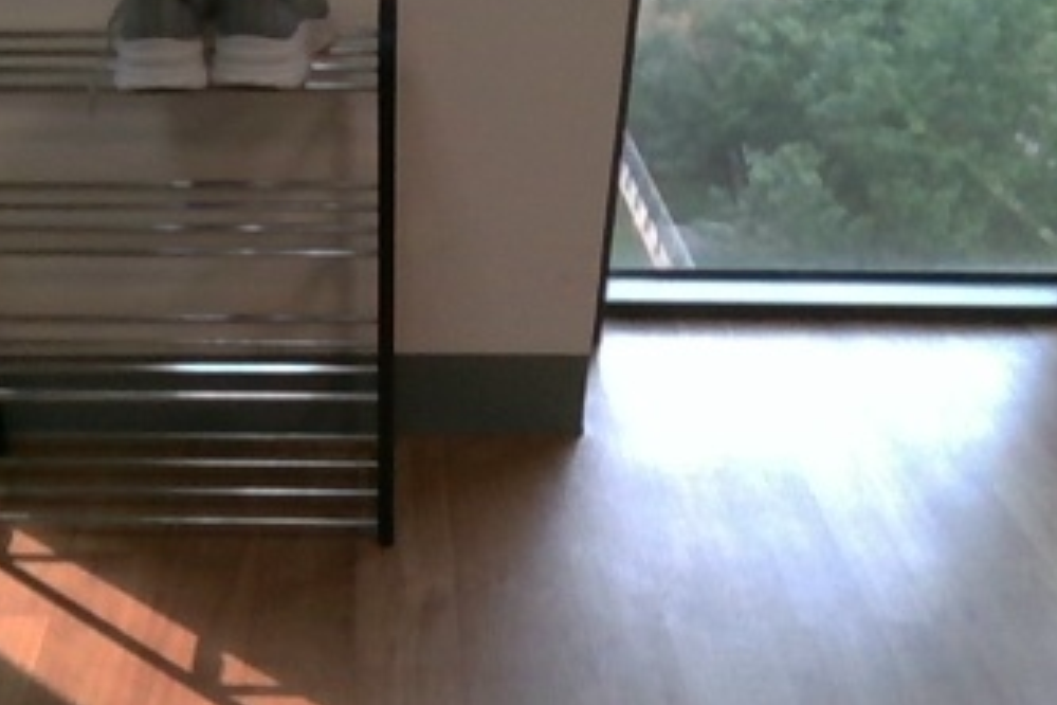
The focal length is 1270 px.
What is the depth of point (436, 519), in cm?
135.4
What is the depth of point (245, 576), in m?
1.26
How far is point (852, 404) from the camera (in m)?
1.57
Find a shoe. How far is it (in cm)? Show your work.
Pixel: (160, 26)
Edges: (119, 0), (220, 0)
Span in the image = 220 - 119 = 101 px
True span: about 8.9 cm
Depth = focal length * true span / span in the image = 1270 * 8.9 / 101 = 111.9 cm
